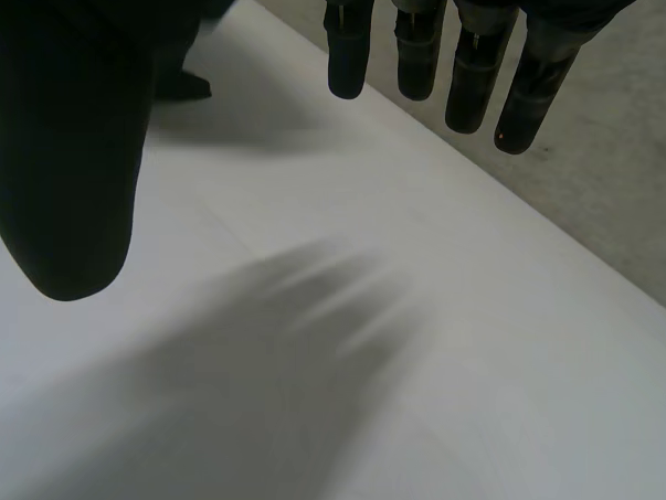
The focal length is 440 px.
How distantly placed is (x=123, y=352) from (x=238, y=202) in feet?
0.60

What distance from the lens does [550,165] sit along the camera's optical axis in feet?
2.08

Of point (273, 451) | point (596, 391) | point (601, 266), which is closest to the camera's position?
point (273, 451)

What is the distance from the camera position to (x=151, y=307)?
322mm

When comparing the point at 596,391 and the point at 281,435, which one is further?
the point at 596,391

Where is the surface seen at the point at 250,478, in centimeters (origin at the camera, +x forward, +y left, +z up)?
(27.6, 5.3, -14.6)

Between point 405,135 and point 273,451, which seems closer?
point 273,451

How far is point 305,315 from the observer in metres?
0.37

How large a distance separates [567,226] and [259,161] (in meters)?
0.46

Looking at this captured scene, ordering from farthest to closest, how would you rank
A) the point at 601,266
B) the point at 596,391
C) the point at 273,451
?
the point at 601,266 > the point at 596,391 > the point at 273,451

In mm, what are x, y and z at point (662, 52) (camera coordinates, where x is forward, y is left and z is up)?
(537, -410, 246)

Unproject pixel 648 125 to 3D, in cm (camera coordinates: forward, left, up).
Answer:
(56.0, -41.0, 16.2)

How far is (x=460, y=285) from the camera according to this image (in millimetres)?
471

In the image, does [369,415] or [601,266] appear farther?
[601,266]

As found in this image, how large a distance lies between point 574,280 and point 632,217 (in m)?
0.13

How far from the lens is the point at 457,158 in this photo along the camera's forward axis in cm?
67.4

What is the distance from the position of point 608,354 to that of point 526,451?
0.668ft

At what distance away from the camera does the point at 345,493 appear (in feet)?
0.95

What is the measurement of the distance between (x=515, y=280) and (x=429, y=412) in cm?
23.5

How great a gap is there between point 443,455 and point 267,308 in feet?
0.58

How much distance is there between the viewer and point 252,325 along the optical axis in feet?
1.13

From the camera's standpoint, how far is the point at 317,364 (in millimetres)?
343

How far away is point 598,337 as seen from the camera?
50.3cm
